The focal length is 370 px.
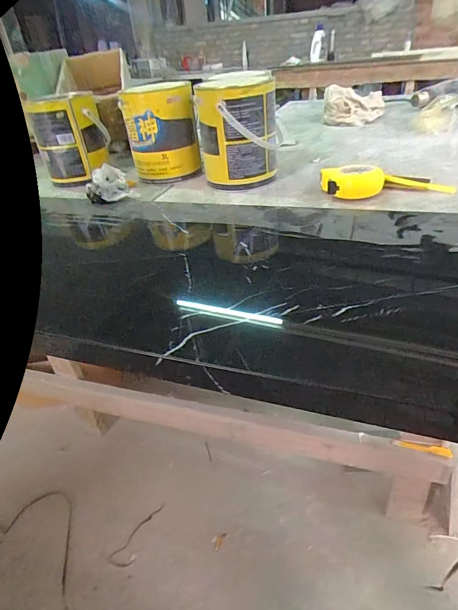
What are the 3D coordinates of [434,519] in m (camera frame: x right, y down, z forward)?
(0.536, 0.560, 0.965)

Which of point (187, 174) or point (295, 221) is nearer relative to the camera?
point (295, 221)

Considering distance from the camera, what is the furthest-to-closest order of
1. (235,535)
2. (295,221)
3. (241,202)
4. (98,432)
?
(98,432) > (235,535) > (241,202) > (295,221)

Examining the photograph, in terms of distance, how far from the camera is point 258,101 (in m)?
0.603

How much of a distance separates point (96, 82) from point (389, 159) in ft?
2.549

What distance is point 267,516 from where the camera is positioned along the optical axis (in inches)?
40.67

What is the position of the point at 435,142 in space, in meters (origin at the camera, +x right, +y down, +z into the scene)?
(0.460, -0.362, 0.824)

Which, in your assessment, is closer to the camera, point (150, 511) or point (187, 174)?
point (187, 174)

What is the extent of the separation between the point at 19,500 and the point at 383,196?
128.1 cm

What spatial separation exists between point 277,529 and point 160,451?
1.379 feet

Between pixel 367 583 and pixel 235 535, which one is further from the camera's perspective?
pixel 235 535

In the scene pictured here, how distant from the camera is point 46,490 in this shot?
114.4 cm

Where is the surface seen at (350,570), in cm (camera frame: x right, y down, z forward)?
(30.3, 65.9, 91.9)

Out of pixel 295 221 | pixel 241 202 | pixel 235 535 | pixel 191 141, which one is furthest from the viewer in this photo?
pixel 235 535

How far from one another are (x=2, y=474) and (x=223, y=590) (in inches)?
30.54

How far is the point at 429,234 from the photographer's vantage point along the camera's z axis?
0.473 meters

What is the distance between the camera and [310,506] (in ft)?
3.408

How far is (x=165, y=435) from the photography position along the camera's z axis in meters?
1.218

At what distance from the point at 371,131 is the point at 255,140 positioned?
49.1 centimetres

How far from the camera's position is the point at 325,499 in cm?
104.6

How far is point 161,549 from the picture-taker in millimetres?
988

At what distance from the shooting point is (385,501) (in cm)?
101.3

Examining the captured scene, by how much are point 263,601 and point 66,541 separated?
560 millimetres
